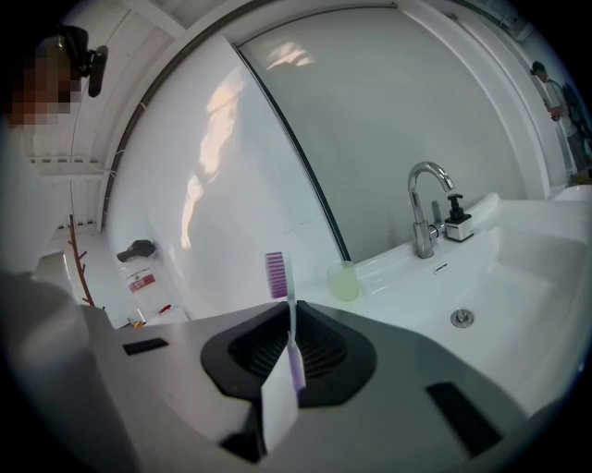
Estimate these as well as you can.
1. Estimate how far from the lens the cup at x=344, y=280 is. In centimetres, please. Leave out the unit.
36.0
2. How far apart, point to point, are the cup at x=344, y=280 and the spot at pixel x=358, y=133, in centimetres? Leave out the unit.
60.3
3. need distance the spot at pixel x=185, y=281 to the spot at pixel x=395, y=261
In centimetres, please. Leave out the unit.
104.7
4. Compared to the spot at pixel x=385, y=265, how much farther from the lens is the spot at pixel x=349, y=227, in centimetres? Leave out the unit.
18.0
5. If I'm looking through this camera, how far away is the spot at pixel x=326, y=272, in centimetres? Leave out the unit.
47.2
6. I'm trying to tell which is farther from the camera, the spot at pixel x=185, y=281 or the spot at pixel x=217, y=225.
spot at pixel x=185, y=281
